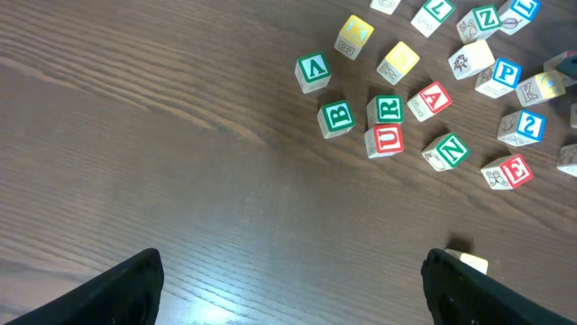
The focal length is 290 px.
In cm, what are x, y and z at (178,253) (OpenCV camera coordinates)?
(-11.9, 9.5, 30.6)

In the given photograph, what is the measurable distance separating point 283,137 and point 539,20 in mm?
372

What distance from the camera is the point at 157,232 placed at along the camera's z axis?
30.8 centimetres

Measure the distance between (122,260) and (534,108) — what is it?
51.0 cm

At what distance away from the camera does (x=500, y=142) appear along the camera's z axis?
35.0cm

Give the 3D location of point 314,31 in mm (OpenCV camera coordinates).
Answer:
(28, -160, 354)

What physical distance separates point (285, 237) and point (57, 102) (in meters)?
0.292

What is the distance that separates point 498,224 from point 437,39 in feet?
0.769

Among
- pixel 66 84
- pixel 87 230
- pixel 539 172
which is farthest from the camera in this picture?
pixel 539 172

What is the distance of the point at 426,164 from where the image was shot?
34.0 cm

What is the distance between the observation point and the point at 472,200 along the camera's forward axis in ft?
1.107

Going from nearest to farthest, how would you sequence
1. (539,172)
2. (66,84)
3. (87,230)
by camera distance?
1. (87,230)
2. (66,84)
3. (539,172)

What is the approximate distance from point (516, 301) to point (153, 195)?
0.318 metres

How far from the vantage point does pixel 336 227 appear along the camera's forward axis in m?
0.322

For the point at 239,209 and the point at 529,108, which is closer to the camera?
the point at 239,209

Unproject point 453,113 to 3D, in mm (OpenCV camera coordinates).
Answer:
(195, -60, 351)

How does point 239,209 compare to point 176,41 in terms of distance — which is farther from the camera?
point 176,41

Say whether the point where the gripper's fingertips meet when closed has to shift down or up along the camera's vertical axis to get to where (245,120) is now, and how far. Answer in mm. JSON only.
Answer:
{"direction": "up", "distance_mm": 82}

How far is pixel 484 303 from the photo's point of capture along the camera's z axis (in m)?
0.064

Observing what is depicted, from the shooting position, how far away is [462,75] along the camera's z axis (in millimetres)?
349

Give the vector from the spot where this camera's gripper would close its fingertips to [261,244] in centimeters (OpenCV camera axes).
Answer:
(-3.0, 5.3, 21.9)

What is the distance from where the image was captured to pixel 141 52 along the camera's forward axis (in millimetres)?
335

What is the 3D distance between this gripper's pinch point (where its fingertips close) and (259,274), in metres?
0.232

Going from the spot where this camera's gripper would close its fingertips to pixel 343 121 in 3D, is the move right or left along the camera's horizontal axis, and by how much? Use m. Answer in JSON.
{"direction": "right", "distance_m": 0.056}

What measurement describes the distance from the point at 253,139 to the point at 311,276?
0.162 metres

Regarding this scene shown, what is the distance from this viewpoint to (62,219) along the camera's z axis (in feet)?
0.992

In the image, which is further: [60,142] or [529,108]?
[529,108]
